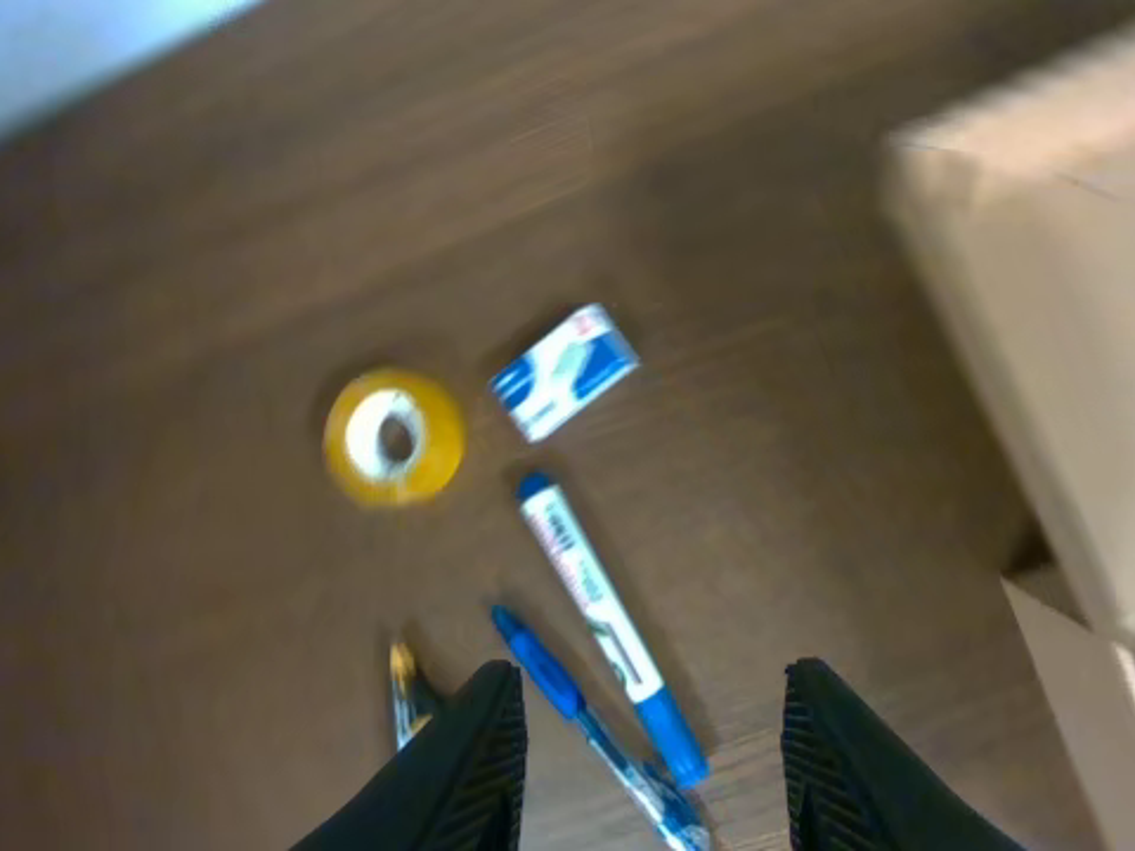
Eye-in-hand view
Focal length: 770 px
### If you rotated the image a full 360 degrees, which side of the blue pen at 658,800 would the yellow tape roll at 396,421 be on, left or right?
left

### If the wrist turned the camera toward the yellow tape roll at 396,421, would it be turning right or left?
left

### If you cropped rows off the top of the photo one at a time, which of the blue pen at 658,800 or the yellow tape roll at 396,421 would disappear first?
the yellow tape roll

